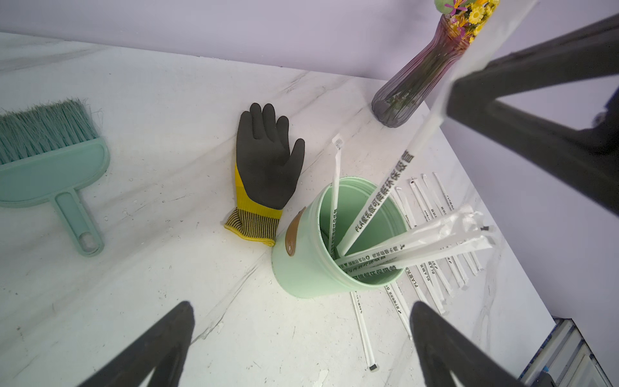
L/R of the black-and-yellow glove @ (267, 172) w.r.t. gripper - Left
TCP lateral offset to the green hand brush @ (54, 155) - 0.296 m to the left
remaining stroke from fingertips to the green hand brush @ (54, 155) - 0.185 m
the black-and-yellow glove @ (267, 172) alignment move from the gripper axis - 0.059 m to the left / 0.047 m down
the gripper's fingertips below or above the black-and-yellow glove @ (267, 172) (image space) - Below
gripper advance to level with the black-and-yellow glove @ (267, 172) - 0.266 m
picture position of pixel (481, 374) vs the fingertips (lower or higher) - Lower
